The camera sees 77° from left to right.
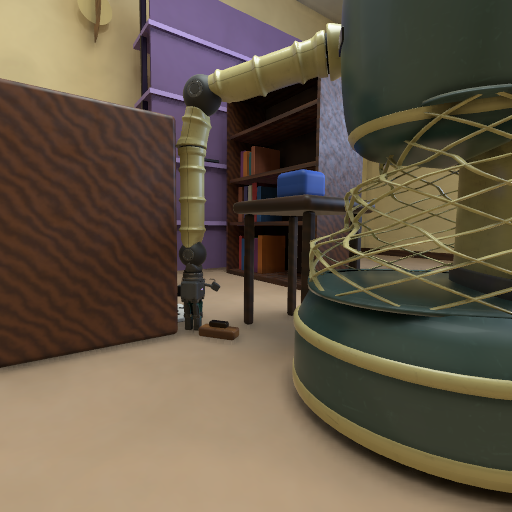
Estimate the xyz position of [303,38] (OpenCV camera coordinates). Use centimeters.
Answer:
(51.0, -233.4, 343.5)

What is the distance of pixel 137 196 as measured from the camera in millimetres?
891

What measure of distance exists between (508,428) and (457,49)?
506 millimetres

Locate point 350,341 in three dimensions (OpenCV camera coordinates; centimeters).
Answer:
(14.5, 13.1, 49.1)

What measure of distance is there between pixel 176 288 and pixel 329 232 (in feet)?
3.127

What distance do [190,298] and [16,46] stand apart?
225.0 cm

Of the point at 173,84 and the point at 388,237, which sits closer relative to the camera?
the point at 173,84

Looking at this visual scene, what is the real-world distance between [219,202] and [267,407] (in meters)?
2.014

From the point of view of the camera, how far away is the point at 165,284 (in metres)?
0.958

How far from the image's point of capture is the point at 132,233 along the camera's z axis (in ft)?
2.922

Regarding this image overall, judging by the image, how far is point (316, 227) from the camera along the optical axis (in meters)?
1.610

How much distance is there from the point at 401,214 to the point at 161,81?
3.036 metres

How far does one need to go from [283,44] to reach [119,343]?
2789mm

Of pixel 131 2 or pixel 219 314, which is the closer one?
pixel 219 314

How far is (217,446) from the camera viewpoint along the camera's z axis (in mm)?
490

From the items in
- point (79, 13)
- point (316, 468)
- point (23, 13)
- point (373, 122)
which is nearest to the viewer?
point (316, 468)

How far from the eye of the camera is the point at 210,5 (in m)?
2.298

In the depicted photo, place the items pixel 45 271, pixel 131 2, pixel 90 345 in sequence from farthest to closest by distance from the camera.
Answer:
1. pixel 131 2
2. pixel 90 345
3. pixel 45 271

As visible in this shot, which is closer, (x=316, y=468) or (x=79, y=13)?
(x=316, y=468)

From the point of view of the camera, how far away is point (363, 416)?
1.536ft

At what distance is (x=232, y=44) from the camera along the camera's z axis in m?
2.424

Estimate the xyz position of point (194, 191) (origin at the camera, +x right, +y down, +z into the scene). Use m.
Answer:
(-0.186, -0.195, 0.968)

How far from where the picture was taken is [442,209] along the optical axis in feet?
11.482
